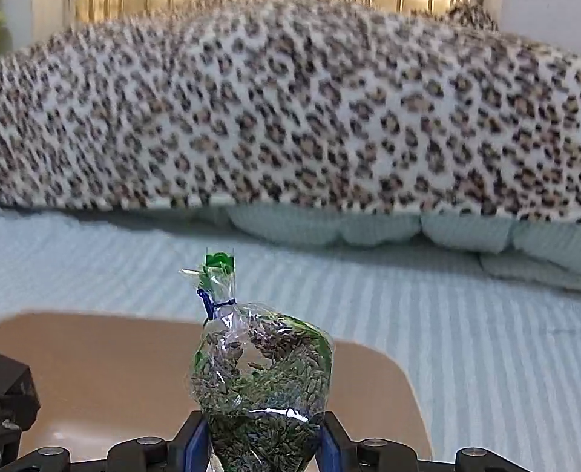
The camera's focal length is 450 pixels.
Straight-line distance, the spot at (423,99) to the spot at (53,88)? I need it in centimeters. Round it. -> About 59 cm.
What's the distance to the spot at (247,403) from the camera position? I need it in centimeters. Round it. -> Somewhere near 11 cm.
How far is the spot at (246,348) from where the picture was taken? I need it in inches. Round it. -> It's roughly 5 in from the lens.
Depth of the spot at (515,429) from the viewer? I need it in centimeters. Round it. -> 35 cm from the camera.
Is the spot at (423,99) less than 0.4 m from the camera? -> No.
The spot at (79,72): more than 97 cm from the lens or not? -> No.
